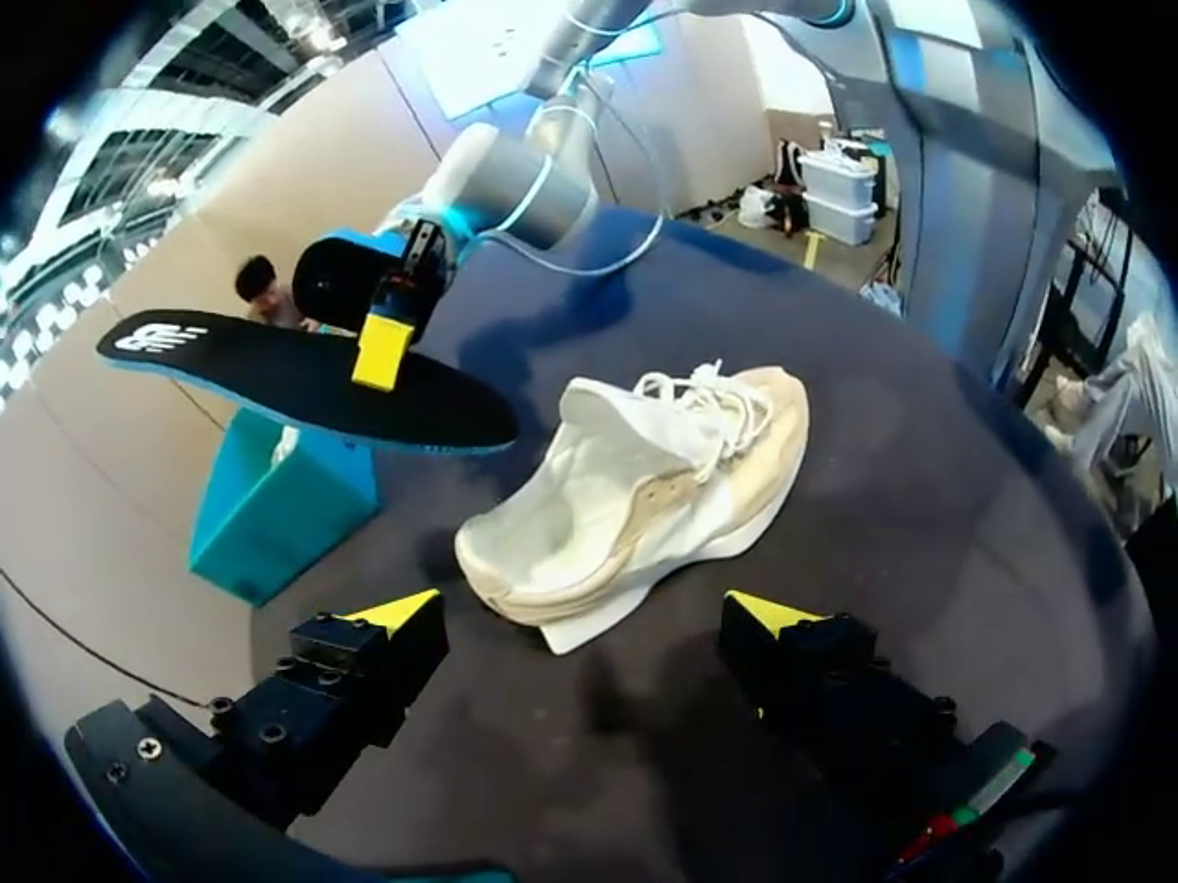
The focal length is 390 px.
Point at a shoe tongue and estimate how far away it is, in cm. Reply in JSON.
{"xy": [595, 414], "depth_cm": 21.3}
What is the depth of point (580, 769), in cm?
20.6
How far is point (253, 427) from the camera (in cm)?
57.0
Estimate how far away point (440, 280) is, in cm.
23.9
